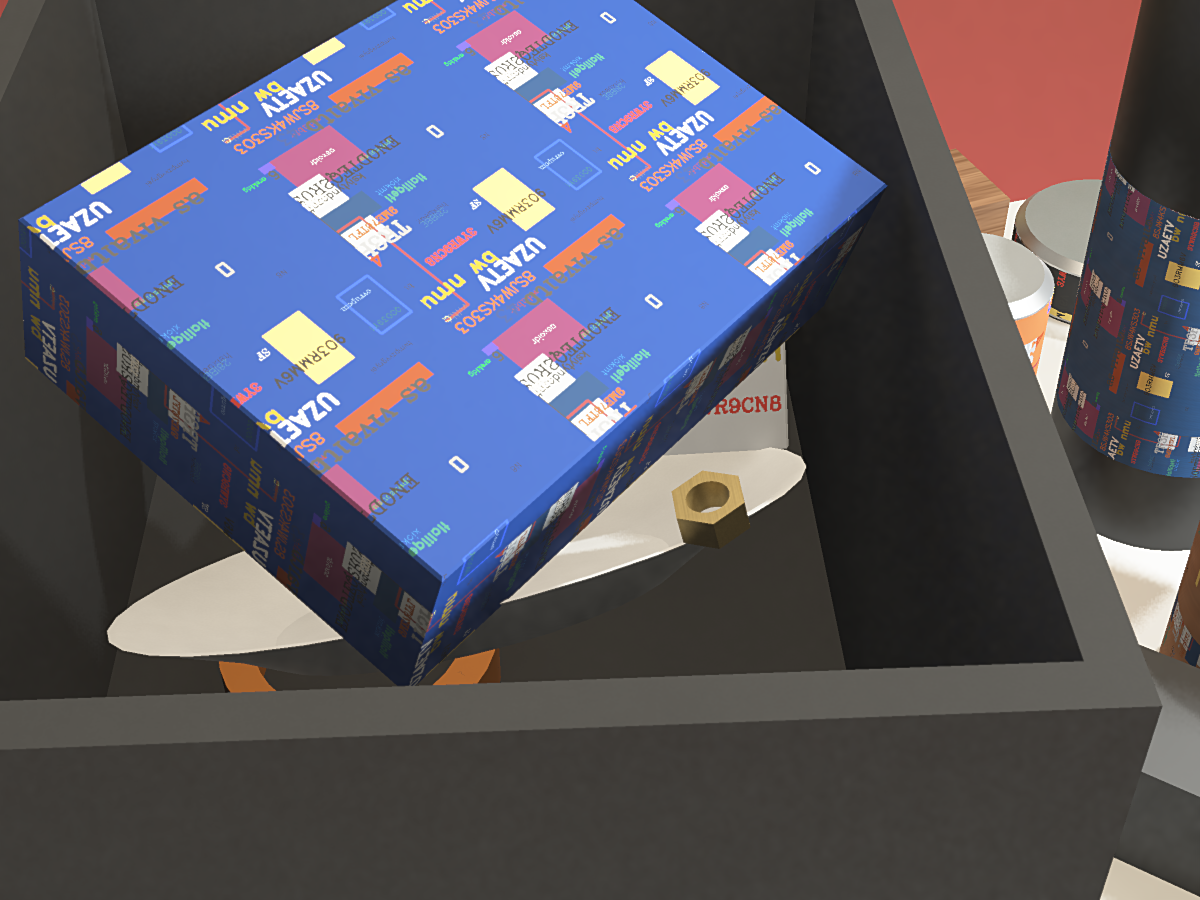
proximity winner the point at (1147,148) vs the box seen at (438,296)	the box seen at (438,296)
proximity winner the point at (606,847) vs the nut seen at (709,496)	the point at (606,847)
proximity winner the point at (411,100) vs the point at (1163,77)	the point at (411,100)
camera range to the point at (783,381)	0.60 metres
